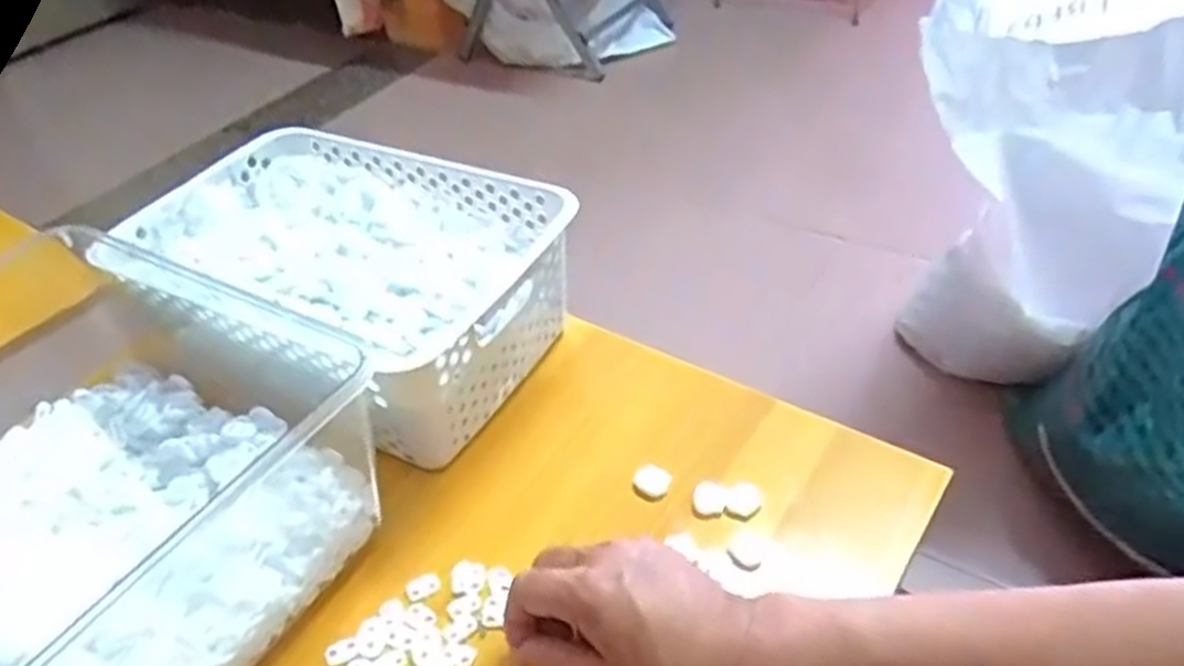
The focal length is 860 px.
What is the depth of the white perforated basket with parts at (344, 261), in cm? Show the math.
Endpoints: (233, 150), (522, 382)
Physical span ≈ 27.8 cm
Span in pixels = √((522 - 233)² + (382 - 150)²) = 371 px
Distance = focal length · physical span / span in pixels = 860 · 27.8 / 371 = 64.4 cm
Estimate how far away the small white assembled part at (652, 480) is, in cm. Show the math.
Endpoints: (633, 474), (668, 490)
Physical span ≈ 2.4 cm
Span in pixels = √((668 - 633)² + (490 - 474)²) = 38 px
Distance = focal length · physical span / span in pixels = 860 · 2.4 / 38 = 54.3 cm
